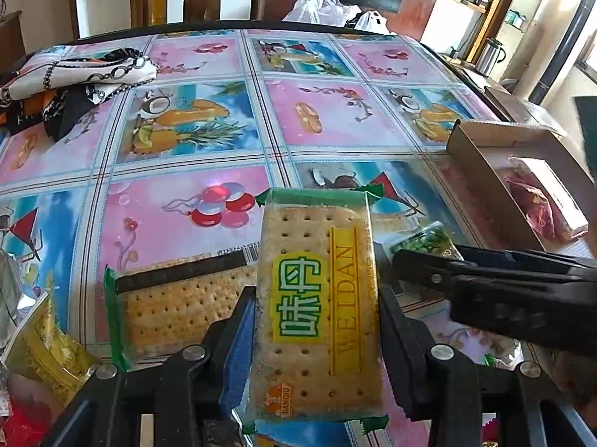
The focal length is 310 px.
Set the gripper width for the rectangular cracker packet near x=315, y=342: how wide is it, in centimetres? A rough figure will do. Probably around 4 centimetres.
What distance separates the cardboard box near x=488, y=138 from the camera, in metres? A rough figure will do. About 0.32 metres from the camera.
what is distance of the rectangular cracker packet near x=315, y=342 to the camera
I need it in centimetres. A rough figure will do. Looks like 10 centimetres.
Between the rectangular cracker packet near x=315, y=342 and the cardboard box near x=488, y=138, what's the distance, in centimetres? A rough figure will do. Straight line: 33 centimetres.
